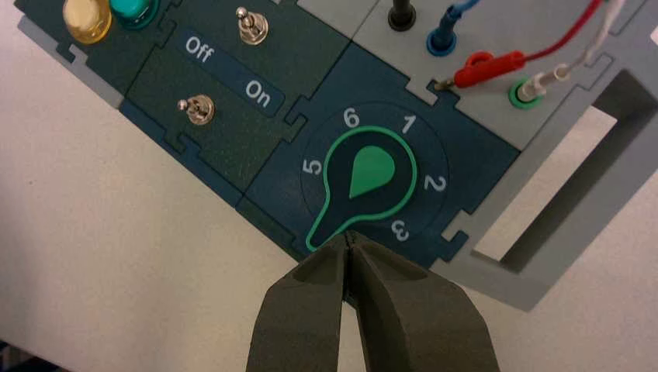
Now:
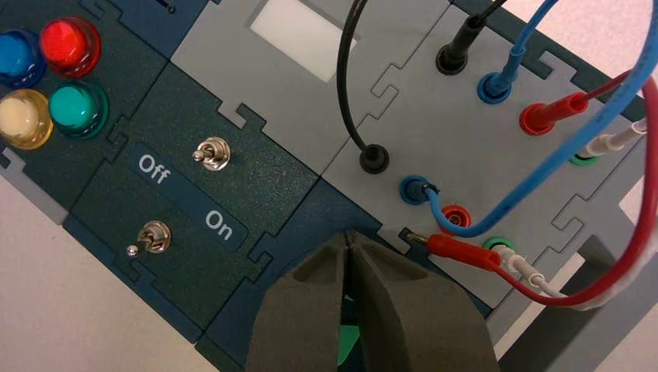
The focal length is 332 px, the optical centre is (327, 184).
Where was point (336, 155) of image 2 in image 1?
[366, 18]
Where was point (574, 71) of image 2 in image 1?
out of view
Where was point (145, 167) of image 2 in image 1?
[191, 48]
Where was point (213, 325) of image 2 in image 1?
[253, 187]
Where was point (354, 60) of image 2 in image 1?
out of view
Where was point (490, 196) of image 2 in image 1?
[515, 42]
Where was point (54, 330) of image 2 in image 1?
[106, 246]
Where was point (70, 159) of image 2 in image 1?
[125, 48]
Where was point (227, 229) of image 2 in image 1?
[266, 97]
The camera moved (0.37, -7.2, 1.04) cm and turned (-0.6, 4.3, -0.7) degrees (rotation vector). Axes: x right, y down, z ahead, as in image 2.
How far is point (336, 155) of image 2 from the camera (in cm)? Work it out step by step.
Same point in image 1: (366, 18)
Lens distortion: small
With the camera's turn undone = (366, 18) rotated by (0.6, -4.3, 0.7) degrees = (343, 15)
Disparity in y = 15 − 155 = -140 px
Pixels from centre = 15 − 184 = -169 px
Depth = (focal length × move down − pixels from centre × move ahead) ÷ disparity = (332 × (-7.2) − (-169) × 1.04) ÷ (-140) = (-2390.4 − (-175.76)) ÷ (-140) = -2214.64 ÷ (-140) = 15.8 cm
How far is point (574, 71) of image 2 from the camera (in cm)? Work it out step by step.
Same point in image 1: out of view, so can't triangulate
Estimated depth ≈ 14.1 cm
